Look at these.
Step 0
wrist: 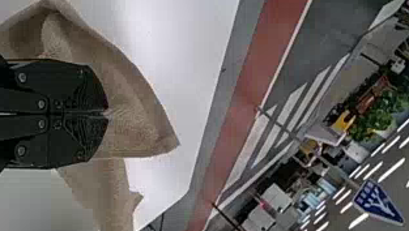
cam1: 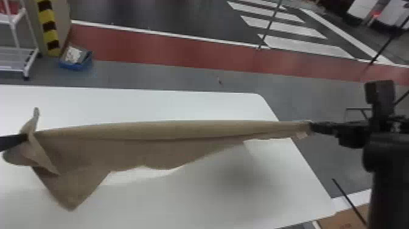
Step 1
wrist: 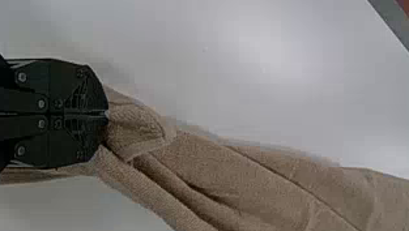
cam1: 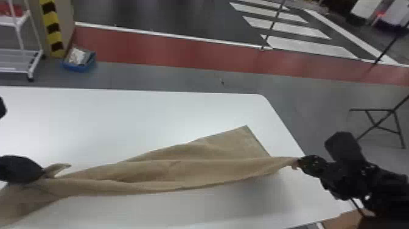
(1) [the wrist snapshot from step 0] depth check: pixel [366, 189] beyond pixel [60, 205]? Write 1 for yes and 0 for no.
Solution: 1
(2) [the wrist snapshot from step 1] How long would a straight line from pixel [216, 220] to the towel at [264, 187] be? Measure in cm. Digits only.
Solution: 7
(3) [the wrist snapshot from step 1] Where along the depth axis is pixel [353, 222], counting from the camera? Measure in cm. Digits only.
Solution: 43
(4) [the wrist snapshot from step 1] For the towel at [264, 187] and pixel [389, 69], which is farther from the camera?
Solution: pixel [389, 69]
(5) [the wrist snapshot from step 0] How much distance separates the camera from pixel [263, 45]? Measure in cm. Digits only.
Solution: 269
